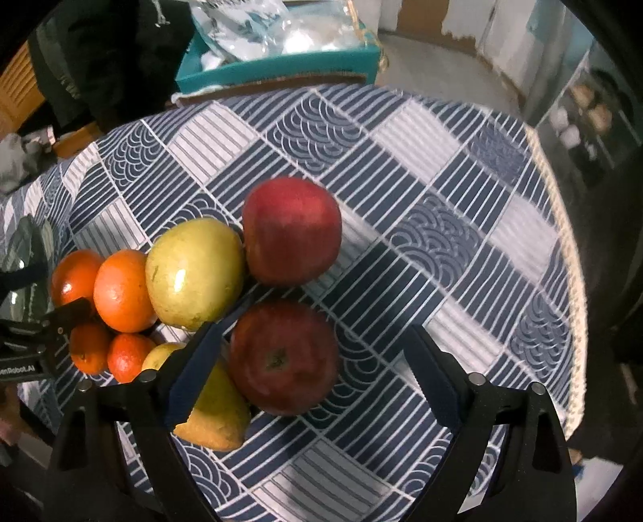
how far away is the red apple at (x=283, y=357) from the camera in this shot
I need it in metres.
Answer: about 0.120 m
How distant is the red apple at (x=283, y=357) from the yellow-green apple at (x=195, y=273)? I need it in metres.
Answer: about 0.068 m
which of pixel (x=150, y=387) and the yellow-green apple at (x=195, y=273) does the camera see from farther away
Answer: the yellow-green apple at (x=195, y=273)
